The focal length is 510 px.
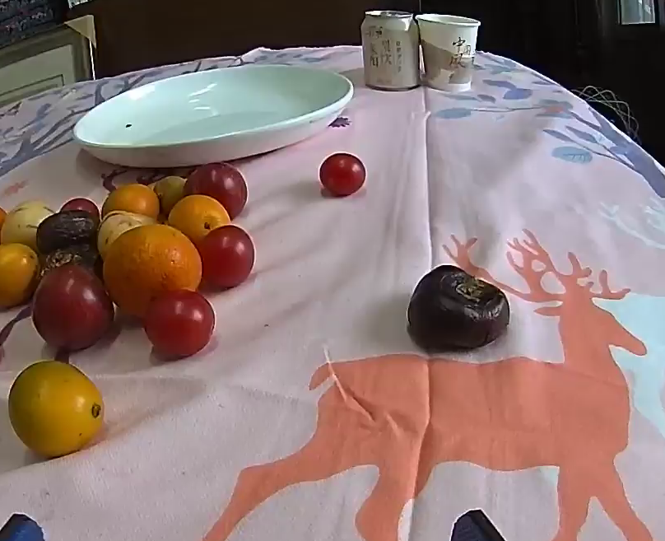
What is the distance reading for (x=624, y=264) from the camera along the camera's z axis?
0.267 m

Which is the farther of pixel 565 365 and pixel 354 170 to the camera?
pixel 354 170

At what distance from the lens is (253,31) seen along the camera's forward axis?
1223mm

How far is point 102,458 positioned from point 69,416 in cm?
2.0

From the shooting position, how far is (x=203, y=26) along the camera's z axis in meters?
1.211

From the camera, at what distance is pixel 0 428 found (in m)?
0.177

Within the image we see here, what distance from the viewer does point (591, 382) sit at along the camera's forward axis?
0.197m

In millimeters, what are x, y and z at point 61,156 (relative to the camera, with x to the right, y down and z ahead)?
(-259, -124, 444)

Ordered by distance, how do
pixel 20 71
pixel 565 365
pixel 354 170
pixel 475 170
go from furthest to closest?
pixel 20 71, pixel 475 170, pixel 354 170, pixel 565 365

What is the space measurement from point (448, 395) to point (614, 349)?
92mm

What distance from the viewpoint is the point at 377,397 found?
19.2 centimetres

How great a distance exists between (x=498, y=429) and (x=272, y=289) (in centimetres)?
13.1

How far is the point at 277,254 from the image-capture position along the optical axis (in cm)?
28.2

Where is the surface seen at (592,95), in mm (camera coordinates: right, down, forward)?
(701, -495, 1178)

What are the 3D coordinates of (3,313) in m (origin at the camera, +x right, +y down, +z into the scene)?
(-0.187, 0.017, 0.247)

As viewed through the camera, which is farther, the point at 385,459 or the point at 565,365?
the point at 565,365

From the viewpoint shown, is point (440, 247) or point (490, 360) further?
point (440, 247)

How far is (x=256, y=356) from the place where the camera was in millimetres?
210

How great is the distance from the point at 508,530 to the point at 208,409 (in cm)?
11.9

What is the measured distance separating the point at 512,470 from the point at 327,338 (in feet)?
0.316

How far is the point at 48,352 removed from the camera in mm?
221

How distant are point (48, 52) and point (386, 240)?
4.354 feet

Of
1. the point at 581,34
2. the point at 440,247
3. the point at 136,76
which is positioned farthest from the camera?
the point at 581,34
